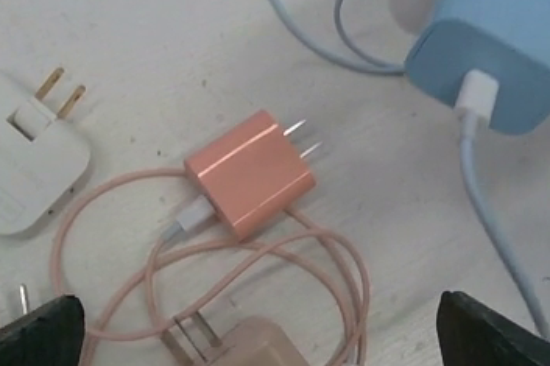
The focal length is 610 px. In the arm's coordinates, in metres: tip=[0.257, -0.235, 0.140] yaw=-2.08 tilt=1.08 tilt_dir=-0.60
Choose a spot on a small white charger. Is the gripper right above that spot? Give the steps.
Small white charger: pixel (2, 158)
Where the gripper would land: (222, 323)
Error right in the picture: about -0.094 m
Error up in the picture: about 0.066 m
Picture right, in the arm's axes = (cos(yaw), sin(yaw)) = (cos(-2.08), sin(-2.08)) = (-0.487, -0.873)
Picture up, in the arm's axes = (-sin(yaw), cos(yaw)) = (0.873, -0.487)
Move = error right * picture right + error up * picture up = -0.094 * (-0.487, -0.873) + 0.066 * (0.873, -0.487) = (0.103, 0.050) m
Target = tip + move = (0.257, -0.235) + (0.103, 0.050) = (0.360, -0.185) m
Length of the move = sqrt(0.103^2 + 0.050^2) = 0.114 m
Lined up (within 0.02 m)? 0.114 >= 0.02, so no
